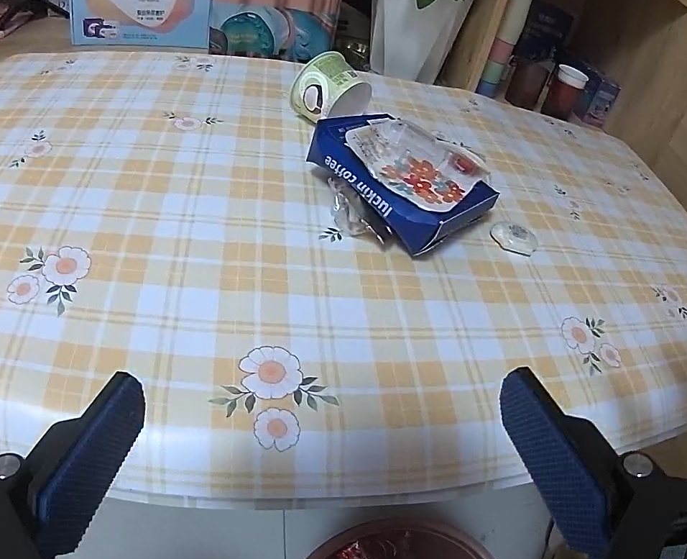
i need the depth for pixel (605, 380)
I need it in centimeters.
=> Approx. 32 centimeters.
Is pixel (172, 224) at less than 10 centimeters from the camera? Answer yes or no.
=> No.
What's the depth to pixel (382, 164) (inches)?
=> Approx. 14 inches.
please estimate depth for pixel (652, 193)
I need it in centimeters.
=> Approx. 62 centimeters.
